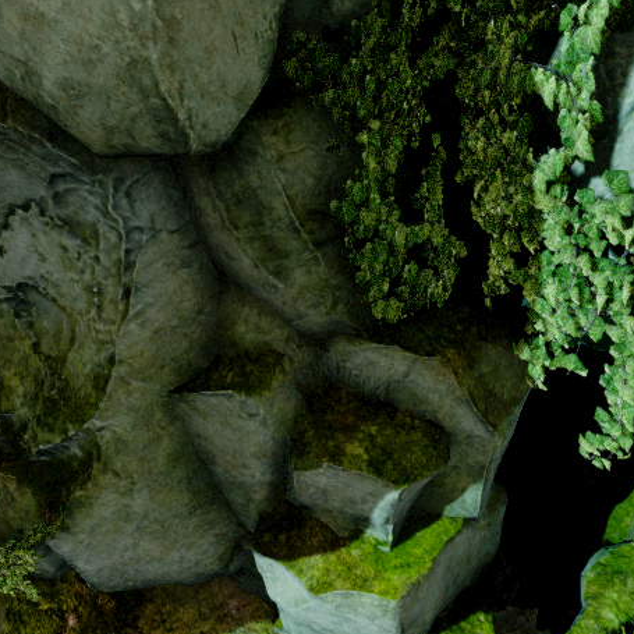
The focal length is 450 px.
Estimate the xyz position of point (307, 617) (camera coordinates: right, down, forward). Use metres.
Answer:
(-0.09, 3.59, 5.76)

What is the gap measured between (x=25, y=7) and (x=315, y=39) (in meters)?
2.25

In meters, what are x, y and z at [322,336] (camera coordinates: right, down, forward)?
(0.08, 0.20, 5.16)

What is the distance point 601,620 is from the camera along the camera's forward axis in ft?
23.2

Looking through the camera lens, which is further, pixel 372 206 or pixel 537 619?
pixel 537 619

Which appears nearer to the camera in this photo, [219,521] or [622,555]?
[219,521]

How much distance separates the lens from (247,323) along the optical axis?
5.21m

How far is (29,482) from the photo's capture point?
5445 mm

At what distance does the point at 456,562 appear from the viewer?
19.6 ft

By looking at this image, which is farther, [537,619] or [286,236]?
[537,619]

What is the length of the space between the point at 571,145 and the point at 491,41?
4.56 ft

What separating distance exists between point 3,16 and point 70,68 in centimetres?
46

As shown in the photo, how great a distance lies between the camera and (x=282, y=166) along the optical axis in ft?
14.0

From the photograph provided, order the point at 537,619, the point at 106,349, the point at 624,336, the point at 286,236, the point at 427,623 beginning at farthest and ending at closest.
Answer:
the point at 537,619
the point at 427,623
the point at 106,349
the point at 286,236
the point at 624,336

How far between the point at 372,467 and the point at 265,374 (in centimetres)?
152

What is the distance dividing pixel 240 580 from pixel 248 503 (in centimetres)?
151

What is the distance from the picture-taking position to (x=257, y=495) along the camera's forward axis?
5.68 metres

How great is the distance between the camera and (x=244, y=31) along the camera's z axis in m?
3.34

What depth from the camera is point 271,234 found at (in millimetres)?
4600

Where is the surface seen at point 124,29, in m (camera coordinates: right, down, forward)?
(-1.29, -1.95, 2.95)

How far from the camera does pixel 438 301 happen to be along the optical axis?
5.38 m

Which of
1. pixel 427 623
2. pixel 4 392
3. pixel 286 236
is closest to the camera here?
pixel 286 236

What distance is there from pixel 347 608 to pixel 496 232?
4.45m
